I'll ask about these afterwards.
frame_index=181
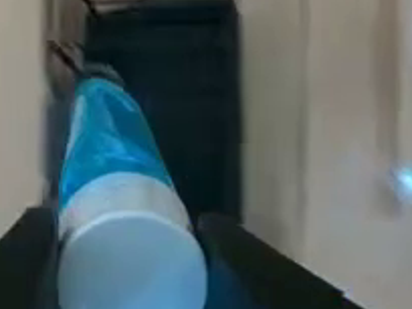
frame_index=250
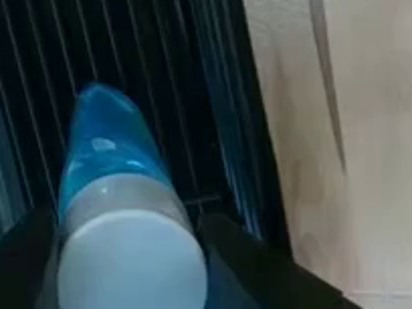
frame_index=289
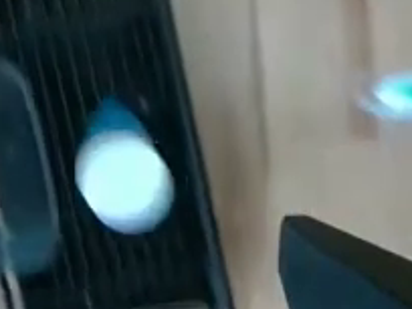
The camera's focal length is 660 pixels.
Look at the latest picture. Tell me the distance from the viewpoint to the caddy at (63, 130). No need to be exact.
Roughly 298 millimeters
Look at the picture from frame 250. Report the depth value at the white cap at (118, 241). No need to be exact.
Roughly 89 millimeters
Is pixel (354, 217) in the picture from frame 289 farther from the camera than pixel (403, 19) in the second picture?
Yep
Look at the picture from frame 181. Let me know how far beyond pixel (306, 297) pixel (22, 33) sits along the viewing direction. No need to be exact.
Roughly 300 millimeters
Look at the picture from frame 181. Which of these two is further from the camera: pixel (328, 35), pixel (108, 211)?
Pixel (328, 35)
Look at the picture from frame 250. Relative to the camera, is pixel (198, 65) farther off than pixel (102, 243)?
Yep
